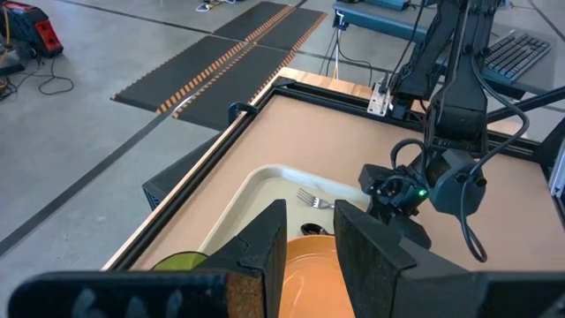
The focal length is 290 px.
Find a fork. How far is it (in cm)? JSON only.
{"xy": [316, 202], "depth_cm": 58.9}
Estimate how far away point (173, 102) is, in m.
2.528
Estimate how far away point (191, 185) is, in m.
0.616
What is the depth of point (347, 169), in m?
0.678
